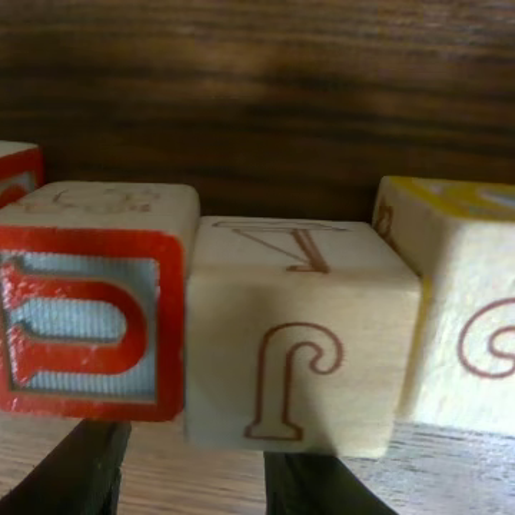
From the image, the width of the tan block at x=303, y=291 is estimated at 3 cm.
The photo places the tan block at x=303, y=291 at a depth of 6 cm.
